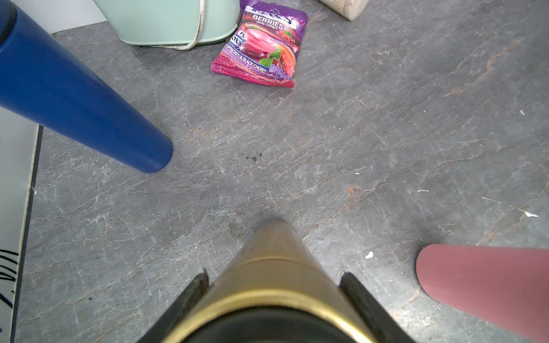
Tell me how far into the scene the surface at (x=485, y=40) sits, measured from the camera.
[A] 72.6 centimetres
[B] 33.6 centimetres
B
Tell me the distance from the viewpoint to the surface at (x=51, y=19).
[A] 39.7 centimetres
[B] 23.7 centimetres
A
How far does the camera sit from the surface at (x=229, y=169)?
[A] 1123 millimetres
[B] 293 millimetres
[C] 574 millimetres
B
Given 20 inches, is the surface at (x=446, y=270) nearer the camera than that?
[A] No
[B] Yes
B
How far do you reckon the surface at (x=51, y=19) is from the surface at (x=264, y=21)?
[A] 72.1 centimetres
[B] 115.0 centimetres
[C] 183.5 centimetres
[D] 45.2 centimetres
D
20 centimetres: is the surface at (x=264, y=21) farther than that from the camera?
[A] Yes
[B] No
A
